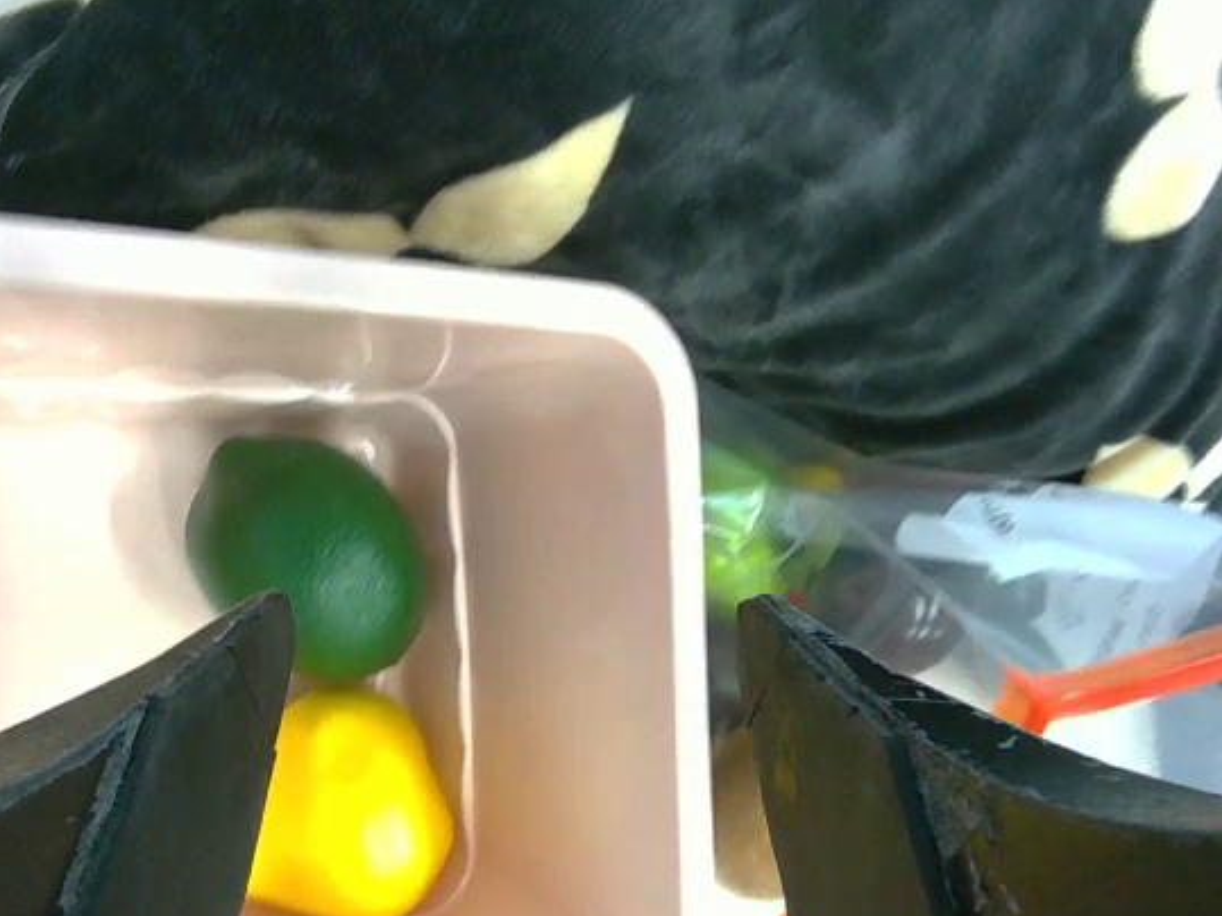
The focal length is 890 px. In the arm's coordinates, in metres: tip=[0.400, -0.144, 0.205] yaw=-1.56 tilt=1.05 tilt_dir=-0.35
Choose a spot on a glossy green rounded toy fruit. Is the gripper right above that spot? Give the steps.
Glossy green rounded toy fruit: pixel (289, 515)
Spot straight below the gripper: (241, 592)
Offset right in the picture ≈ -0.001 m
Offset up in the picture ≈ 0.024 m
Picture right, in the arm's axes = (cos(yaw), sin(yaw)) = (cos(-1.56), sin(-1.56)) = (0.011, -1.000)
Picture up, in the arm's axes = (-sin(yaw), cos(yaw)) = (1.000, 0.011)
Move = offset right × picture right + offset up × picture up = -0.001 × (0.011, -1.000) + 0.024 × (1.000, 0.011) = (0.024, 0.001) m
Goal = tip + move = (0.400, -0.144) + (0.024, 0.001) = (0.424, -0.143) m
Length of the move = √(0.024² + 0.001²) = 0.024 m
Lined up (within 0.02 m)? 0.024 ≥ 0.02, so no
